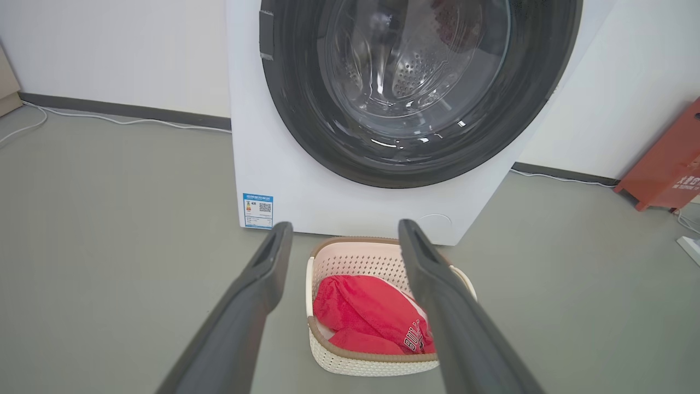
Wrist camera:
Prompt: Distance from camera to pixel 500,210: does it exceed 200 cm?
(1) No
(2) Yes
Response: (1) No

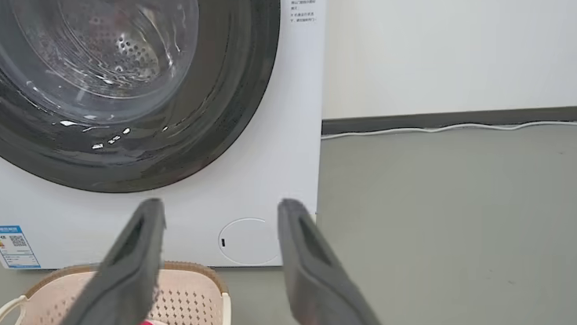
Prompt: Distance from camera to pixel 116,210: does it exceed 40 cm?
(1) Yes
(2) No
Response: (1) Yes

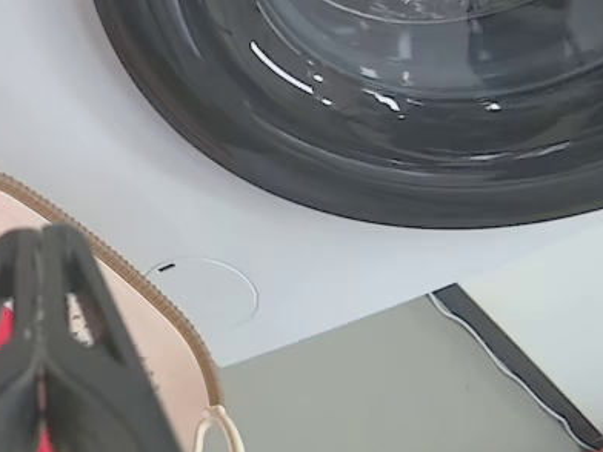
Prompt: Distance from camera to pixel 266,235: does it exceed 30 cm?
(1) No
(2) Yes
Response: (2) Yes

